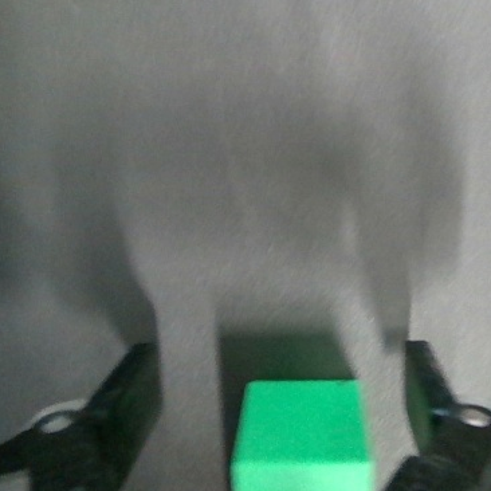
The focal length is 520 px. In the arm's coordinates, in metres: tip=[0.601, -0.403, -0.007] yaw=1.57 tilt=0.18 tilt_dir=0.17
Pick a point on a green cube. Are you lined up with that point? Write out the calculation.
Green cube: at (301, 454)
Where the gripper would land: (282, 384)
Gap right in the image ≈ 0.005 m
Gap up in the image ≈ 0.002 m
Image right, in the arm's axes = (cos(yaw), sin(yaw)) = (cos(1.57), sin(1.57)) = (0.001, 1.000)
Image up, in the arm's axes = (-sin(yaw), cos(yaw)) = (-1.000, 0.001)
Move = gap right · image right + gap up · image up = 0.005 · (0.001, 1.000) + 0.002 · (-1.000, 0.001) = (-0.002, 0.005) m
Target = tip + move = (0.601, -0.403) + (-0.002, 0.005) = (0.599, -0.398) m
Length of the move = √((-0.002)² + 0.005²) = 0.005 m
Lined up (within 0.02 m)? 0.005 < 0.02, so yes
